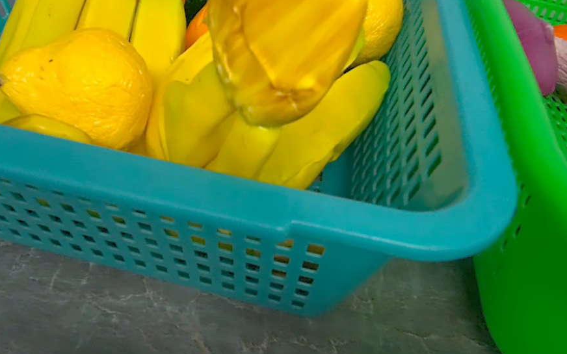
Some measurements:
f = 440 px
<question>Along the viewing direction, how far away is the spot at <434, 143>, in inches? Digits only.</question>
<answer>6.7</answer>
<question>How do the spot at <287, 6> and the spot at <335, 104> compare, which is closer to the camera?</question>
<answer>spot at <287, 6></answer>
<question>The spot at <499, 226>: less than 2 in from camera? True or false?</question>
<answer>false</answer>
